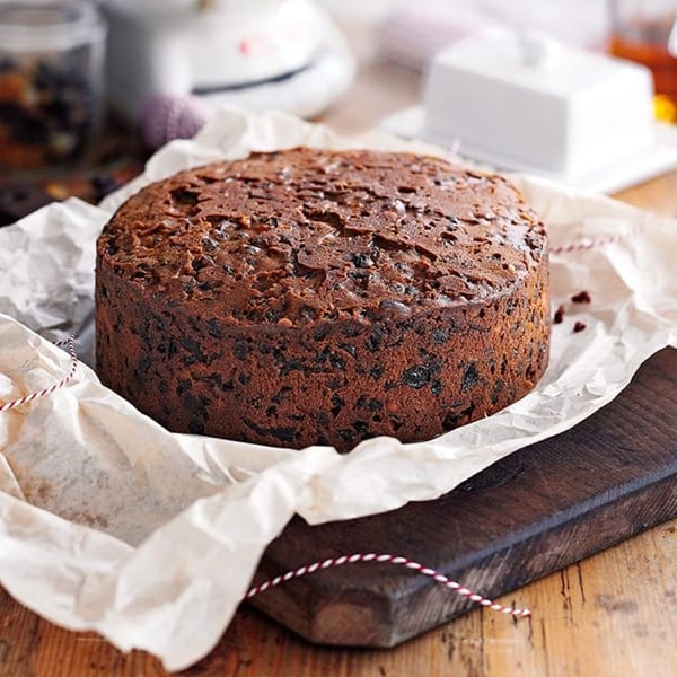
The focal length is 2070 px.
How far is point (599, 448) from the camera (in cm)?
93.1
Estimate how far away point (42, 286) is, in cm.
104.9
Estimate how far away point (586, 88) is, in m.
1.29
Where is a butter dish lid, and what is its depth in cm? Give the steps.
Pixel: (533, 62)
Opposite edges: (440, 53), (643, 69)
Apparent size = sqrt((643 - 440)^2 + (69 - 53)^2) = 204 px
Physical size: about 13.0 cm
Distance from the camera = focal length * physical size / apparent size = 2070 * 13.0 / 204 = 131.9 cm
